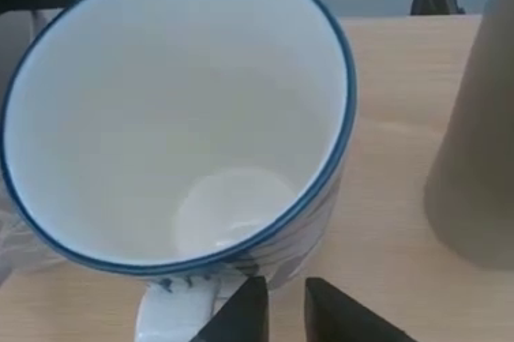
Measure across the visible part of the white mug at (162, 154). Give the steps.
Real size ≈ 8.2 cm
Edge pixels: (42, 235), (342, 34)
Size in pixels = sqrt((342 - 42)^2 + (235 - 34)^2) = 361 px
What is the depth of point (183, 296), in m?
0.096
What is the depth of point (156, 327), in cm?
9.3
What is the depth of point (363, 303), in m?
0.182
